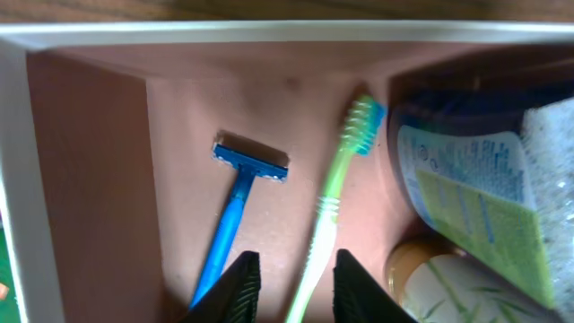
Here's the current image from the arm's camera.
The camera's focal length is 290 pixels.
[request] Which way does the green toothbrush at [368, 112] slide in the picture if it's pulled toward the blue razor at [252, 167], left or right? Format: JSON
[reply] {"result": "left"}
[request] To measure how far the green toothbrush at [368, 112] is from the gripper, holding the tape's zero end at the gripper, which way would the tape run as seen from the camera, left or right? Format: JSON
[reply] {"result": "right"}
[request] To push the blue razor at [252, 167] closer to the labelled bottle at [445, 288], which way in the camera image should the gripper shove it, right or left? Format: JSON
[reply] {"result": "right"}
[request] If each half of the frame held a separate inventory, which half's inventory, right or left, would be missing the labelled bottle at [445, 288]? Format: JSON
[reply] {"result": "left"}
